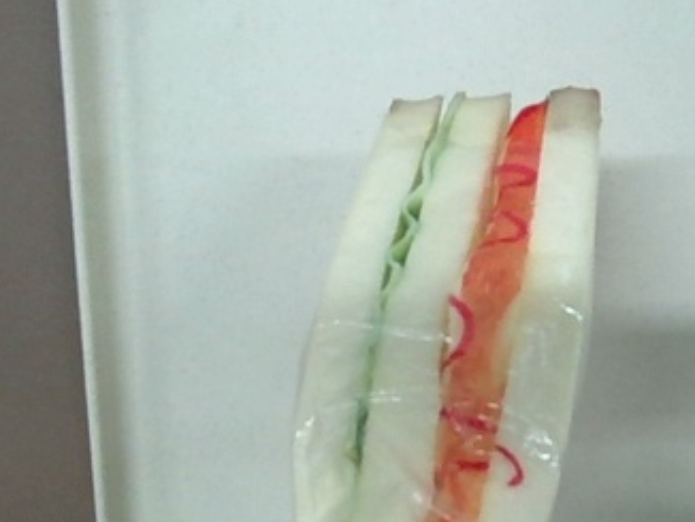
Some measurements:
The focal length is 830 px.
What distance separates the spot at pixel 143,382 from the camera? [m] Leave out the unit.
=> 0.270
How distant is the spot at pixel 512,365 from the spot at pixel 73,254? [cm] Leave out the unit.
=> 17.6
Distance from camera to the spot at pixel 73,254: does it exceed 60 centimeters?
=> no
